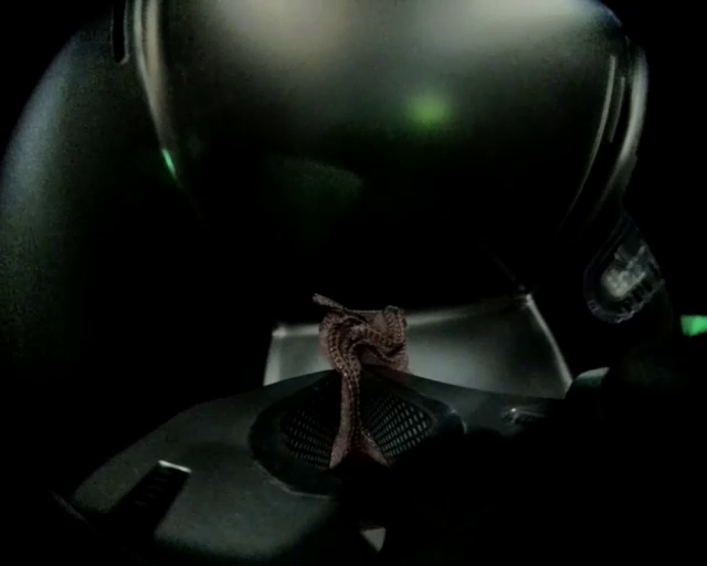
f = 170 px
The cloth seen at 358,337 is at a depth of 110 mm.
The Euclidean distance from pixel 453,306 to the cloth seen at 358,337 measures 95 mm.
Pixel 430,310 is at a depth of 139 mm.
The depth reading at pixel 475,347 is 122 mm.
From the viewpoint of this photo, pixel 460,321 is 137 mm away.
